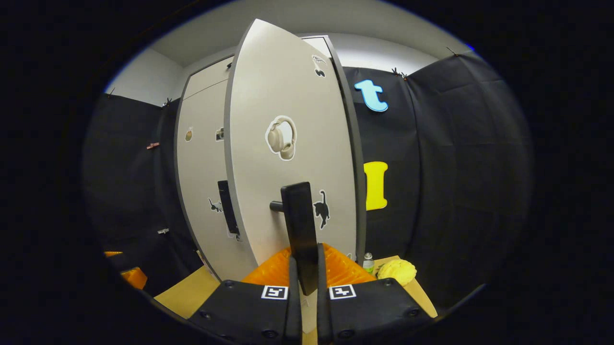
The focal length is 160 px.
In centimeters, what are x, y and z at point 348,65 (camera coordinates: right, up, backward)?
(30.8, 96.0, -85.5)

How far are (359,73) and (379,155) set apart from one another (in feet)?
2.327

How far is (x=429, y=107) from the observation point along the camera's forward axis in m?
0.693

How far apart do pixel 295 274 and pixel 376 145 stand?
91.5 centimetres

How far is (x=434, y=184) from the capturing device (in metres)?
0.746

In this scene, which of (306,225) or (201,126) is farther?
(201,126)

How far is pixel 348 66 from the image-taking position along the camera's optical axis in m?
0.833

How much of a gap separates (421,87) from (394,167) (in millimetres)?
738

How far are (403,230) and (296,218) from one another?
1102 mm

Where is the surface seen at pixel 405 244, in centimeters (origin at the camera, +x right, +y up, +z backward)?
(73.5, -58.9, -89.1)

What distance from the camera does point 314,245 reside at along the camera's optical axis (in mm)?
134

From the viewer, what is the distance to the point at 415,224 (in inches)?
33.86

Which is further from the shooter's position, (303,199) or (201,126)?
(201,126)

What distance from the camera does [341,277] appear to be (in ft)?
0.291

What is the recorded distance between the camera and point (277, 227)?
0.470ft

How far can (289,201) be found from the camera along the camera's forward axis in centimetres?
12.0

